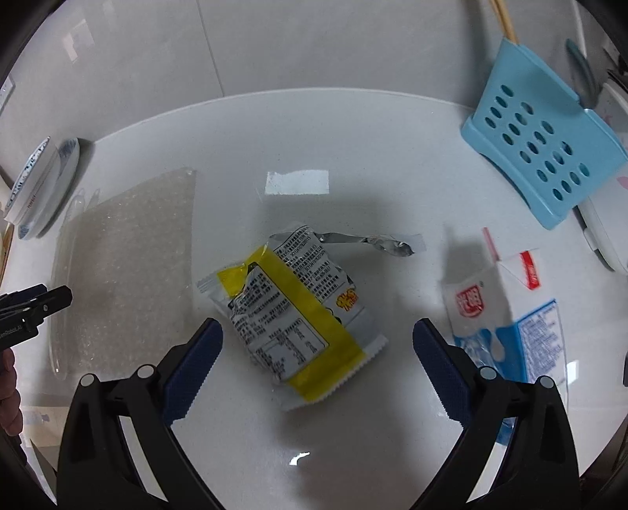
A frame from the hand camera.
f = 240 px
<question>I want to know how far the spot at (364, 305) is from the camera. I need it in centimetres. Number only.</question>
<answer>13.9</answer>
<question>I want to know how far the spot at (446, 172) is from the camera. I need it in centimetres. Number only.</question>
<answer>19.2</answer>
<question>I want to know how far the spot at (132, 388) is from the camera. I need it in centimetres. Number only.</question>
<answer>5.1</answer>
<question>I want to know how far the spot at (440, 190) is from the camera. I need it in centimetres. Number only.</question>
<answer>18.4</answer>
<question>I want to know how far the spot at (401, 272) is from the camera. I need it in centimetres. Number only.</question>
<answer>15.8</answer>
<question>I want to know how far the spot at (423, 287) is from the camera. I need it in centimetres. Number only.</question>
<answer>15.4</answer>
